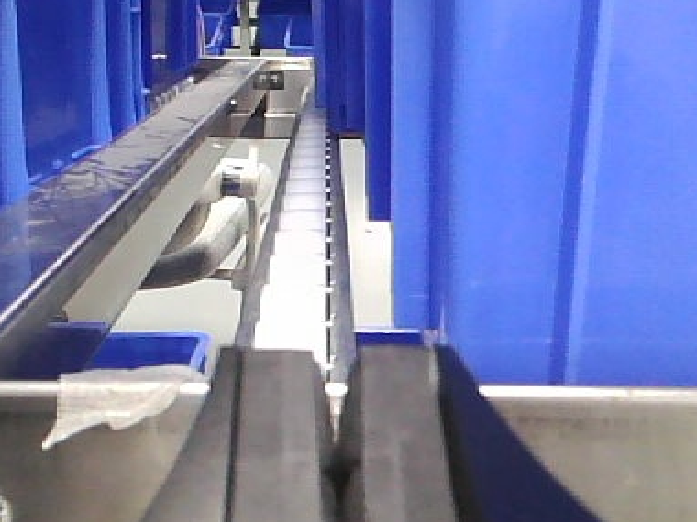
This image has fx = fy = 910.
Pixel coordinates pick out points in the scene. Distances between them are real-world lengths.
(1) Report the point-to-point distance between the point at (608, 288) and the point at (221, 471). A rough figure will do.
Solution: It comes to 13 centimetres.
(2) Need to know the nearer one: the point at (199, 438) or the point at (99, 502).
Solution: That would be the point at (199, 438).
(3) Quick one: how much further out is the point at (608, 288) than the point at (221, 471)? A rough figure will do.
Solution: The point at (608, 288) is farther by 11 centimetres.
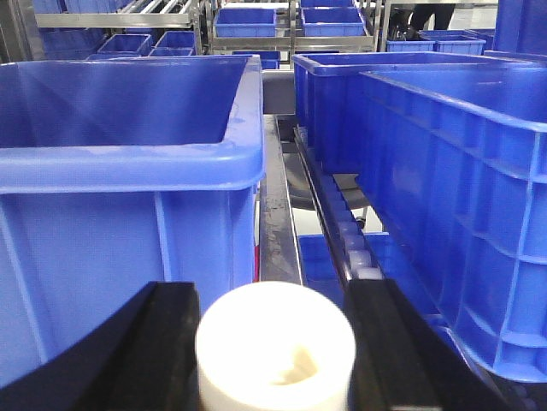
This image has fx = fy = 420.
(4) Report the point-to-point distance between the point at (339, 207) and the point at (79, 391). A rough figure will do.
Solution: It comes to 49 centimetres.
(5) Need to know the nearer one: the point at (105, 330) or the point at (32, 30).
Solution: That would be the point at (105, 330).
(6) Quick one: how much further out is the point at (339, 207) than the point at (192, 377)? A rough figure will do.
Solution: The point at (339, 207) is farther by 44 centimetres.
